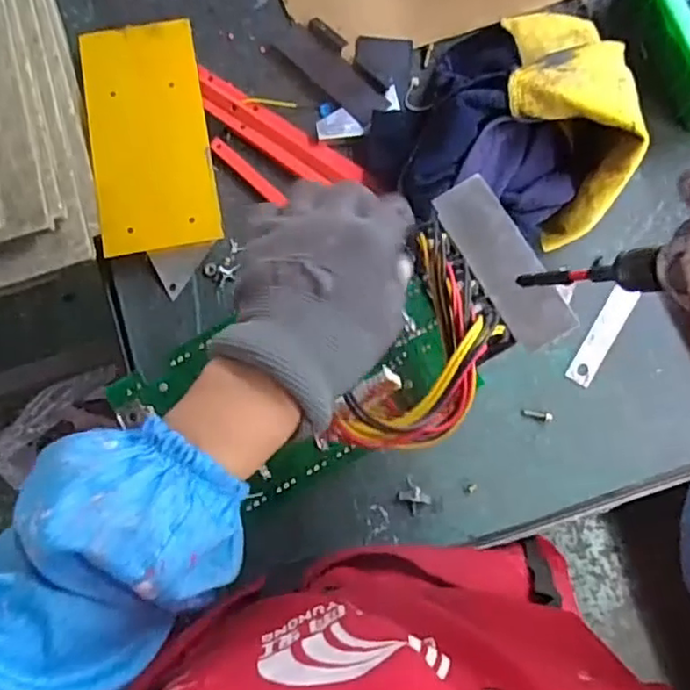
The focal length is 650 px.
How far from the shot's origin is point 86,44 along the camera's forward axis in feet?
1.893

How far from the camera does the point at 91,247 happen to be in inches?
21.17

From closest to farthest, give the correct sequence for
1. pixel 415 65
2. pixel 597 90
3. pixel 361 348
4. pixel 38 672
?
pixel 38 672 → pixel 361 348 → pixel 597 90 → pixel 415 65

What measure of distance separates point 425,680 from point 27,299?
1342 mm

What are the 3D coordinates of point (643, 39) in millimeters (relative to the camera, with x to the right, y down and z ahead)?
(275, -281, 584)

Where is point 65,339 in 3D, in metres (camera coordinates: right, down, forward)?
(-0.597, -0.013, 1.373)

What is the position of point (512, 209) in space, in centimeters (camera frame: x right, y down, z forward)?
(13.6, -11.0, 52.2)

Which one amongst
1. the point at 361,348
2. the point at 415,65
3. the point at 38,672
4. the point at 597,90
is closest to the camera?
the point at 38,672

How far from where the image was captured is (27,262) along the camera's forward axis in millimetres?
529

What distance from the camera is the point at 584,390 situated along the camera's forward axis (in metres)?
0.547

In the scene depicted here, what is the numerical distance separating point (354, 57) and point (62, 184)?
28.5 centimetres

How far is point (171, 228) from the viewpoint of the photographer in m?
0.553

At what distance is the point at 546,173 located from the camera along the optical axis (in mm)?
520

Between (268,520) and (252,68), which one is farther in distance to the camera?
(252,68)

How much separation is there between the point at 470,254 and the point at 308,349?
0.643ft

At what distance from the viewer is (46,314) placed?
1.358 metres

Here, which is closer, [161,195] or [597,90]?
[597,90]

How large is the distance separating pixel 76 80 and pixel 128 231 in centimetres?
16.2

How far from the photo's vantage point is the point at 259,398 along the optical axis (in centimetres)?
29.2

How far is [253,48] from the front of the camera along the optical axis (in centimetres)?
59.8

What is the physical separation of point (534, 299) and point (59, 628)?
1.063ft

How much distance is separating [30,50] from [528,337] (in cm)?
48.4

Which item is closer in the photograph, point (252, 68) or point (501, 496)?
point (501, 496)
